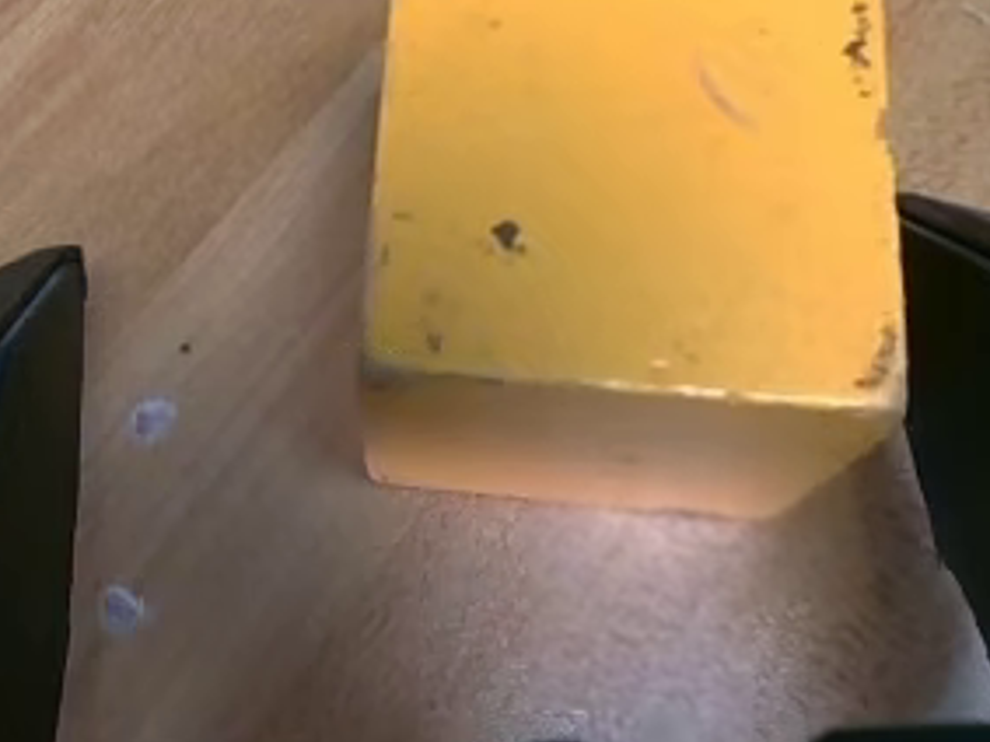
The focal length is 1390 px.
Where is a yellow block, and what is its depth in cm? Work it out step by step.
Position in the image: (631, 201)
Endpoints: (370, 202), (898, 221)
Apparent size = sqrt((898 - 370)^2 + (221 - 202)^2) = 528 px
Physical size: about 3.7 cm
Distance from the camera = focal length * physical size / apparent size = 1390 * 3.7 / 528 = 9.7 cm
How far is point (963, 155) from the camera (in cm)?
14.2
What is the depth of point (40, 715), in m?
0.094
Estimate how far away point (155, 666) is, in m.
0.124
